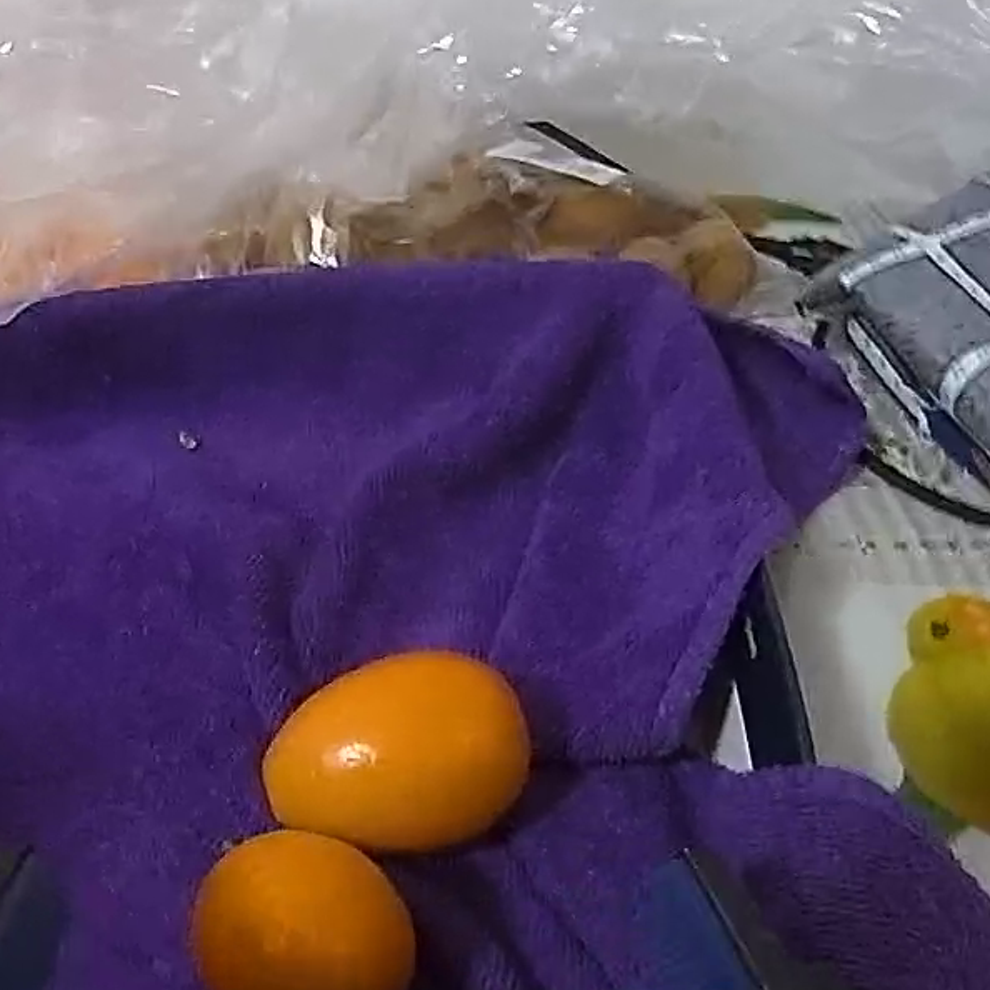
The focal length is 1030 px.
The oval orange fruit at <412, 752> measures 0.04 metres across.
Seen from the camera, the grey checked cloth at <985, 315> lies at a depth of 0.20 metres.
